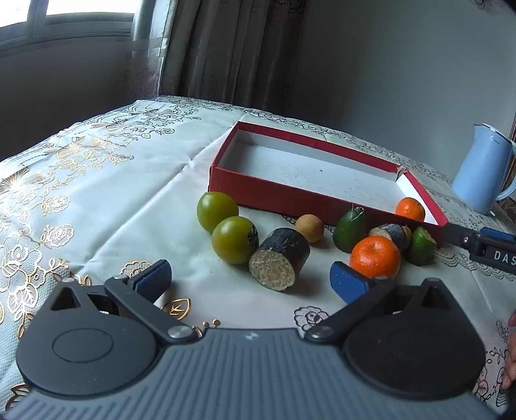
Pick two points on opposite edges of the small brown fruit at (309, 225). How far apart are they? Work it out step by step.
Physical span ≈ 2.8 cm
Edges: (300, 216), (322, 238)
Apparent span = √((322 - 300)² + (238 - 216)²) = 31 px
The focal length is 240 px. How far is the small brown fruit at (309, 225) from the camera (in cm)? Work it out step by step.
Distance = focal length × physical span / apparent span = 240 × 2.8 / 31 = 21.7 cm
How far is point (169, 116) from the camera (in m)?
0.462
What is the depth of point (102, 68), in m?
0.597
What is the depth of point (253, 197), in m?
0.229
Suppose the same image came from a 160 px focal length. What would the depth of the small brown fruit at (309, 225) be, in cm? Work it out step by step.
Distance = focal length × physical span / apparent span = 160 × 2.8 / 31 = 14.5 cm
